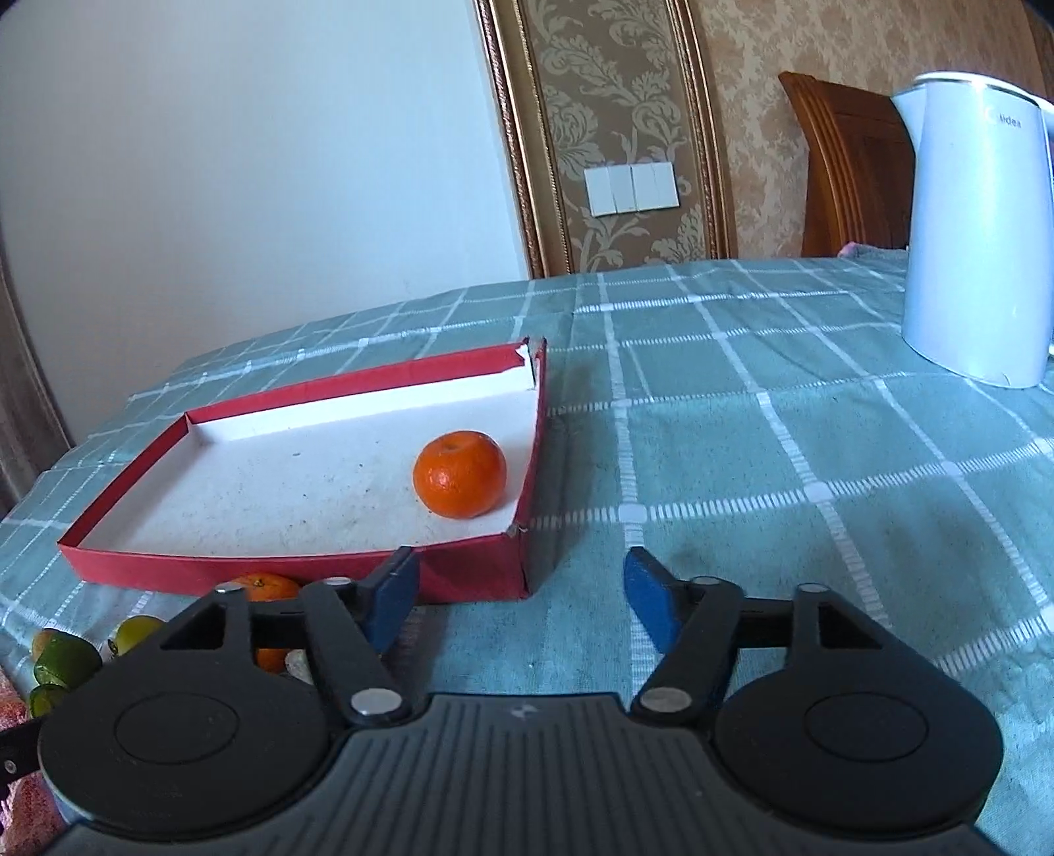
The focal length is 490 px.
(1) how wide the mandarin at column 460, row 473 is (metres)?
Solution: 0.045 metres
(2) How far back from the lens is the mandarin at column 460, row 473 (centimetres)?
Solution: 21.8 centimetres
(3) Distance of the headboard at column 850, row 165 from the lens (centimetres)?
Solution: 73.3 centimetres
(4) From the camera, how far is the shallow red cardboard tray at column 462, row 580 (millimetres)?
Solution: 180 millimetres
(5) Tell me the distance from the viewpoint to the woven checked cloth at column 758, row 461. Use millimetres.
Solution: 228 millimetres
